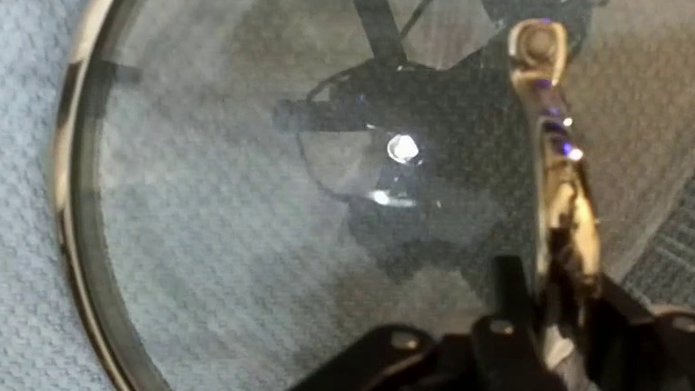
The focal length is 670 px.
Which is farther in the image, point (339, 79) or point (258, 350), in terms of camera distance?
point (258, 350)

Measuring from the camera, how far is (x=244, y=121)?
0.20m

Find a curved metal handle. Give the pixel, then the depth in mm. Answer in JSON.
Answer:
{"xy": [548, 113], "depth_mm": 152}

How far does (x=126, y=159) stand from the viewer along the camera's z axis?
201 mm

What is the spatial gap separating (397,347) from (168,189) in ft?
0.36

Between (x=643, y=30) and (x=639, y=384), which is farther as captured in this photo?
(x=643, y=30)

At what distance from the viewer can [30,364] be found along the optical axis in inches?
8.47

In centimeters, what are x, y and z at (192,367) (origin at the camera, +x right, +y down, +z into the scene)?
(-4.9, 5.5, 21.8)

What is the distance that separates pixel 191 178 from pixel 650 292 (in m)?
0.15

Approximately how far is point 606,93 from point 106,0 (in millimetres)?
141

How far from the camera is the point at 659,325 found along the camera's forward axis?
0.394 feet

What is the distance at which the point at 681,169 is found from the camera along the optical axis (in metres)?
0.20

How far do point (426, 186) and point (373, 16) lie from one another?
0.169 feet

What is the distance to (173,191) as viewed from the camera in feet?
0.67

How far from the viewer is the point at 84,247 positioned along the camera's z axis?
0.658 ft

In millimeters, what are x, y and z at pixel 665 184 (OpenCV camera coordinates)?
(101, -4, 202)

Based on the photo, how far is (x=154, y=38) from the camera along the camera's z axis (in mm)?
192
